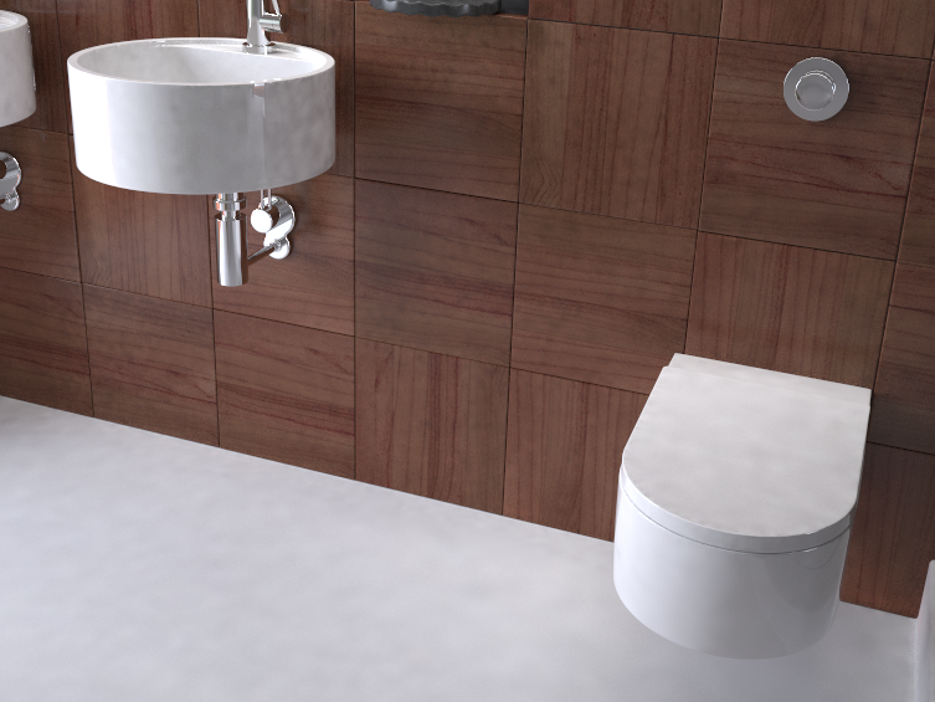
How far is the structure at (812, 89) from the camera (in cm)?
167.5
